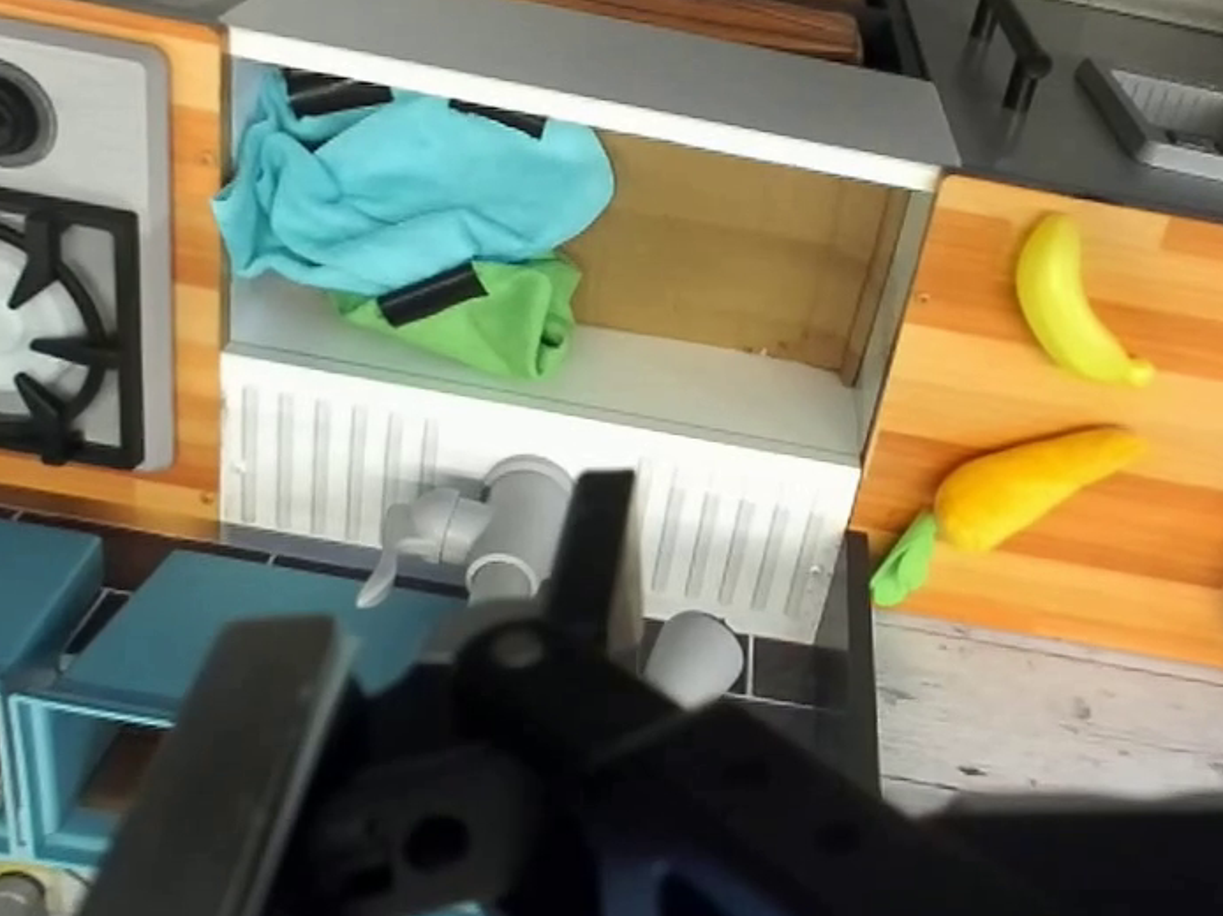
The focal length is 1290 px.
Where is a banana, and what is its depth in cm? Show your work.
Position in the image: (1079, 344)
Opposite edges: (1030, 232), (1108, 380)
Apparent size = sqrt((1108 - 1030)**2 + (380 - 232)**2) = 167 px
Real size ~ 8.5 cm
Depth = focal length * real size / apparent size = 1290 * 8.5 / 167 = 65.7 cm
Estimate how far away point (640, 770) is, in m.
0.091
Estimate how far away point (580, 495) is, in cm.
14.6
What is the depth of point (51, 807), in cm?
61.1
